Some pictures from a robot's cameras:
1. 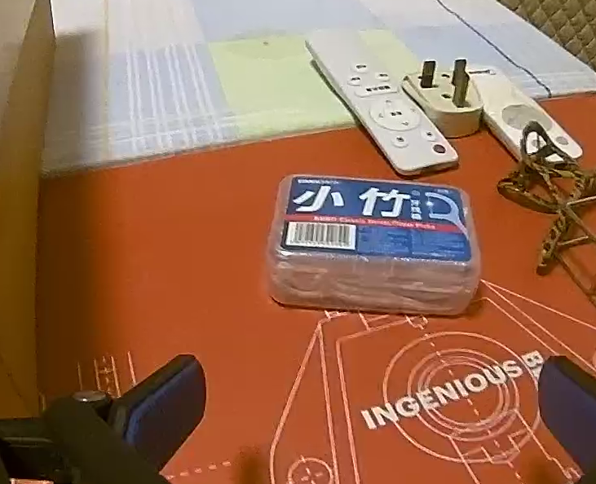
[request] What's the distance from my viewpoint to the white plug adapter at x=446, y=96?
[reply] Around 35.7 centimeters.
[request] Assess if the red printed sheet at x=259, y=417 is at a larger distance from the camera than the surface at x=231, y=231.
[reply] No.
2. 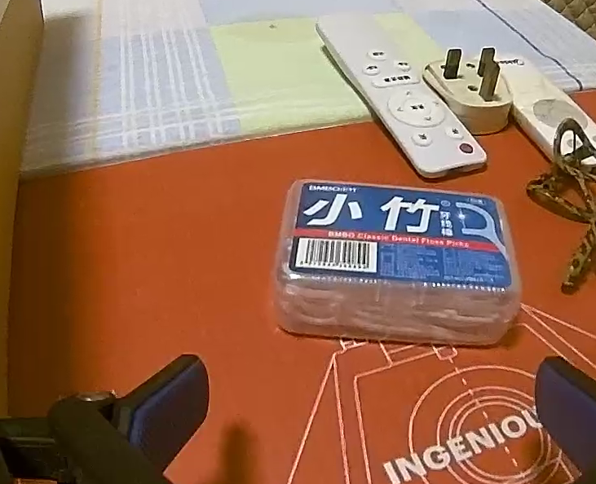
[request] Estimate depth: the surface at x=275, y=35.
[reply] Around 38.9 centimeters.
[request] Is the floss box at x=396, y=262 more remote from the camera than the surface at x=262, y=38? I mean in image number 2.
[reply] No.
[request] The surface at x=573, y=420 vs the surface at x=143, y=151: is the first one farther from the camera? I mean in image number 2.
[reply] No.
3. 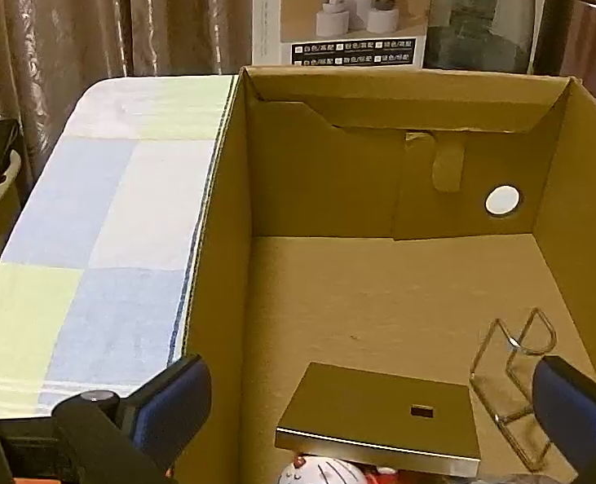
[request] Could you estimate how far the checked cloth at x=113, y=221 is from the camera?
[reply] Around 44.2 centimeters.
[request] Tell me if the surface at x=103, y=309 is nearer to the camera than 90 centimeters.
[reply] Yes.
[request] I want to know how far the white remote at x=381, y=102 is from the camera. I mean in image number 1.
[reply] Around 35.1 centimeters.
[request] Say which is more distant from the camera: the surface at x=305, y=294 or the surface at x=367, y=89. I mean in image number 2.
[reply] The surface at x=367, y=89.
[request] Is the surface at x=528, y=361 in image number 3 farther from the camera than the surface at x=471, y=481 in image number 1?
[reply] Yes.
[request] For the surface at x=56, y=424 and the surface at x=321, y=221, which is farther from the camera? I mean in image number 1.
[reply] The surface at x=321, y=221.
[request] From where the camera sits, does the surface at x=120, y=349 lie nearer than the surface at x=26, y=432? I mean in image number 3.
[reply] No.
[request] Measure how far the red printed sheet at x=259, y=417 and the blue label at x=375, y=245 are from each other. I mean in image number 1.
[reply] Around 7.9 centimeters.
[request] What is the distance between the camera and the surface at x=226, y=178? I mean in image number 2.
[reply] Around 28.1 centimeters.
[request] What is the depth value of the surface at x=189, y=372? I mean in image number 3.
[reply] Around 12.9 centimeters.
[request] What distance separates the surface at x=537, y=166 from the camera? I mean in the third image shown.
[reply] Around 38.9 centimeters.
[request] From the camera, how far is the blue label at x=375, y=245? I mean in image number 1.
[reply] Around 23.6 centimeters.
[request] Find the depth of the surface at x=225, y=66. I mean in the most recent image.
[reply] Around 142.4 centimeters.
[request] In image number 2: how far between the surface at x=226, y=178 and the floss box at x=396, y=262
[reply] Around 11.0 centimeters.
